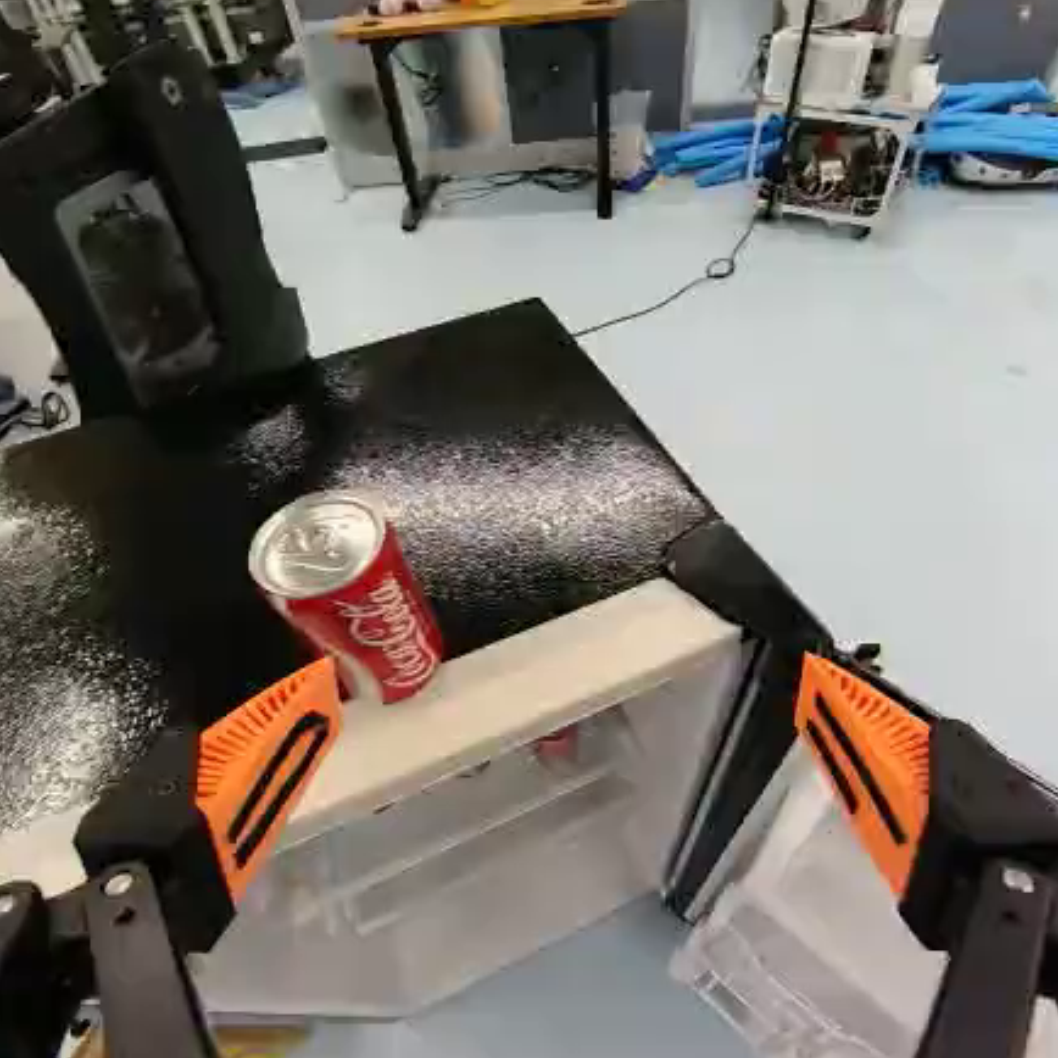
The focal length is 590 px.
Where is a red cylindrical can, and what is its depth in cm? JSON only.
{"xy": [330, 569], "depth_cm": 22.8}
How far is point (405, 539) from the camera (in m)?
0.375
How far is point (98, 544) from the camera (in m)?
0.397
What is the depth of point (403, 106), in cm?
259.1
